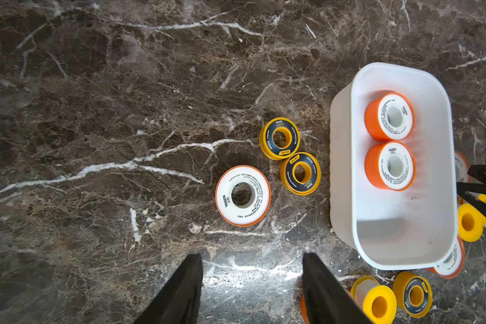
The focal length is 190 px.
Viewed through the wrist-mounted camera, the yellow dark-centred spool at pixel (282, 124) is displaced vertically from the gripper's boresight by 0.2 inches up.
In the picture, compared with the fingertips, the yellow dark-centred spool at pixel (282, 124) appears higher.
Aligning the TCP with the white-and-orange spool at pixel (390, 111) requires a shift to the right.
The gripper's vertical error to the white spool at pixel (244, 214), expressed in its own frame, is 3.2 inches down.
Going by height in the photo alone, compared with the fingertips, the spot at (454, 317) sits lower.
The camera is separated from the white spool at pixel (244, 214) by 9.4 inches.
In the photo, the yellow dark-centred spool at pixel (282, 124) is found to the right of the gripper.
